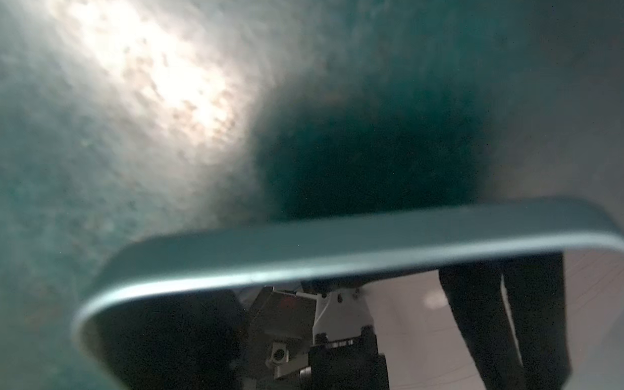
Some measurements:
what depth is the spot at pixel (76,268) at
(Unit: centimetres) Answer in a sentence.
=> In camera coordinates, the spot at pixel (76,268) has a depth of 9 centimeters.
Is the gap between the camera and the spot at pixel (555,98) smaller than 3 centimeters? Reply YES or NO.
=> NO.
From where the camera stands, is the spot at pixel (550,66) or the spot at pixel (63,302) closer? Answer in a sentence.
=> Comparing the spot at pixel (550,66) and the spot at pixel (63,302), the smaller distance from the camera belongs to the spot at pixel (550,66).
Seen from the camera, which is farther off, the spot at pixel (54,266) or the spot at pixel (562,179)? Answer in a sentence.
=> Out of the spot at pixel (54,266) and the spot at pixel (562,179), the one further from the camera is the spot at pixel (54,266).
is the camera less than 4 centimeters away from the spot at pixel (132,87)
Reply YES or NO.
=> NO.
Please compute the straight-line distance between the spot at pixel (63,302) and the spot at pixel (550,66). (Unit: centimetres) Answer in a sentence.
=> The real-world distance between the spot at pixel (63,302) and the spot at pixel (550,66) is approximately 12 centimeters.
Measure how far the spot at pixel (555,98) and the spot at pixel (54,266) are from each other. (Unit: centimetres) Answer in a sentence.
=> The distance separating the spot at pixel (555,98) and the spot at pixel (54,266) is roughly 11 centimeters.
